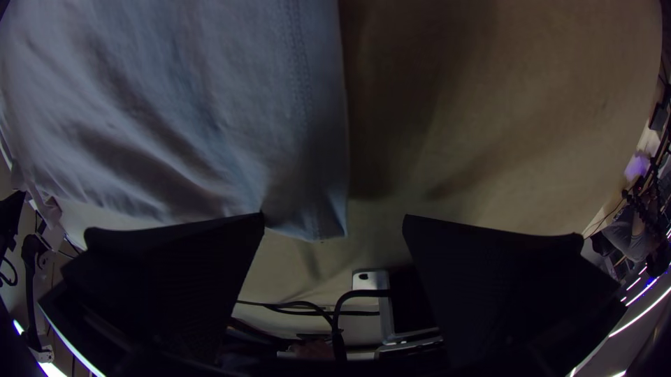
Estimate the distance from the camera to pixel (523, 38).
=> 6.3 cm
Estimate the distance from the camera to pixel (465, 272).
=> 6.2 cm
Estimate the distance from the camera to pixel (390, 180).
=> 11.1 cm
